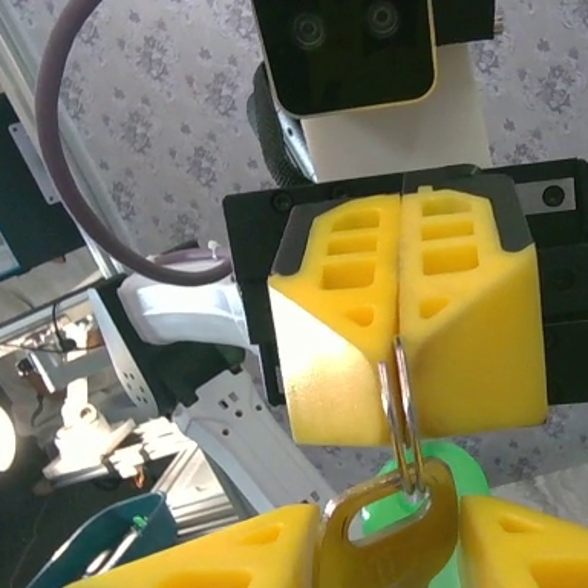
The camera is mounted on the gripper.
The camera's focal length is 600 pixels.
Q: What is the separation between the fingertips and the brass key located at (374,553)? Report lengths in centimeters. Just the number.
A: 0.5
